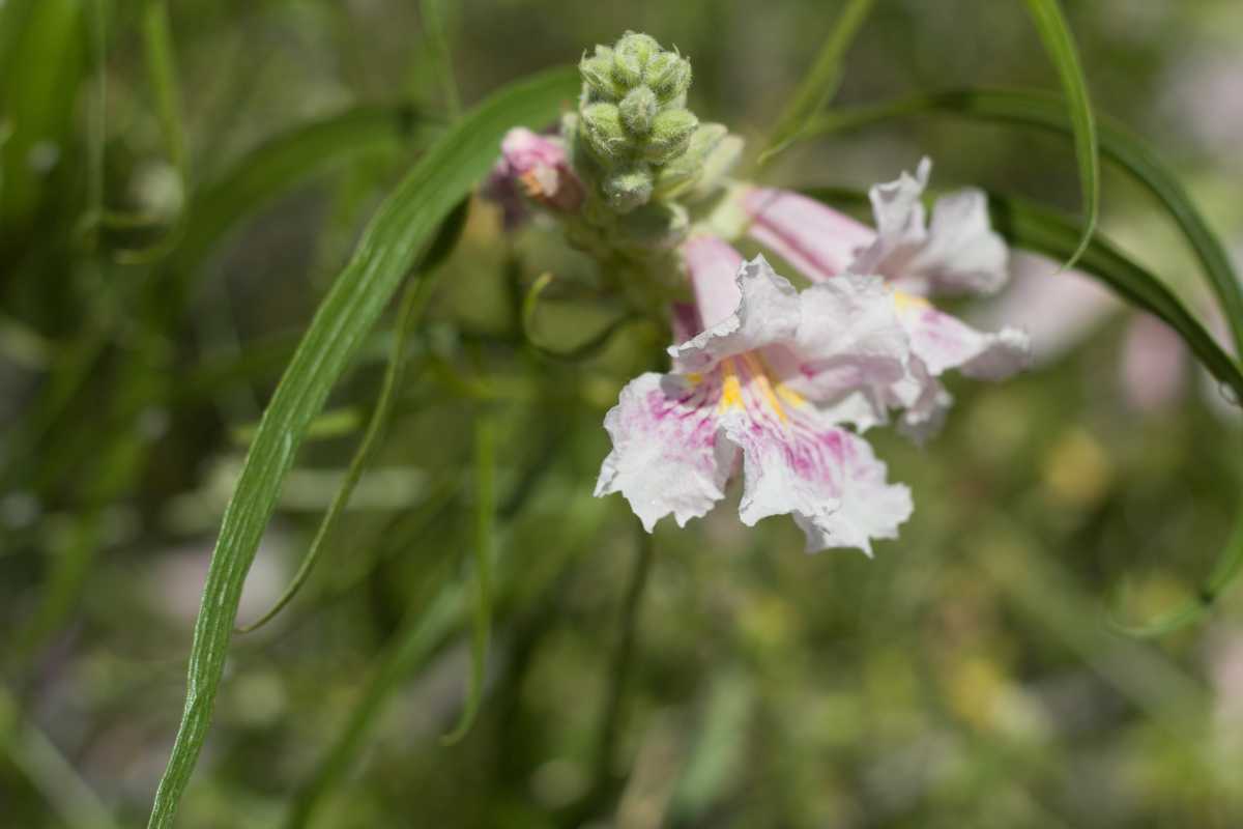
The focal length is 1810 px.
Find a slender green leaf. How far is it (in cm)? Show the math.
Position in the image: (480, 568)
Edge pixels: (465, 735), (490, 415)
Apparent size = √((490 - 465)² + (735 - 415)²) = 321 px
Actual size ≈ 3.3 cm
Distance = focal length × actual size / apparent size = 1810 × 3.3 / 321 = 18.6 cm
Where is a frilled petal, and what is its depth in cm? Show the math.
Position in the image: (804, 463)
Edge pixels: (720, 369), (894, 536)
Apparent size = √((894 - 720)² + (536 - 369)²) = 241 px
Actual size ≈ 2.3 cm
Distance = focal length × actual size / apparent size = 1810 × 2.3 / 241 = 17.3 cm
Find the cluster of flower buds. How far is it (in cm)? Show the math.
Position in the image: (641, 125)
Edge pixels: (611, 46), (669, 198)
Apparent size = √((669 - 611)² + (198 - 46)²) = 163 px
Actual size ≈ 1.5 cm
Distance = focal length × actual size / apparent size = 1810 × 1.5 / 163 = 16.7 cm
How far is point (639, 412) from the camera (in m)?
0.165
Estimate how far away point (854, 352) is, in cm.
16.9
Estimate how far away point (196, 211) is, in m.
0.206
